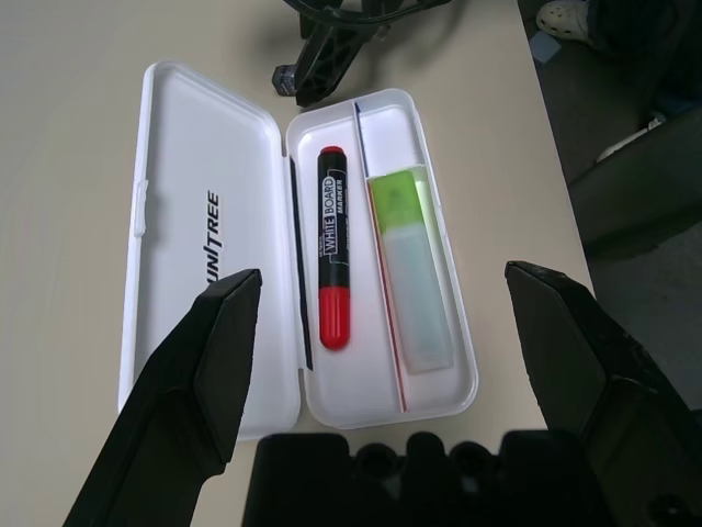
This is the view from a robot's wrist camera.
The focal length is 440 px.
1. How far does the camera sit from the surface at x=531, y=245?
230 millimeters
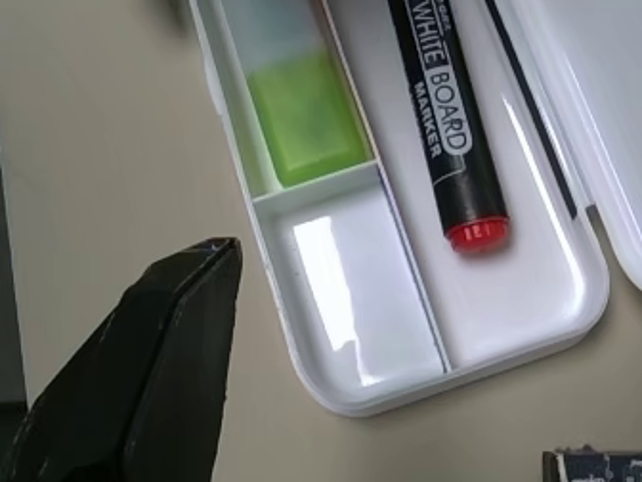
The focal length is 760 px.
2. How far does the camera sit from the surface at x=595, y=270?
195 millimeters
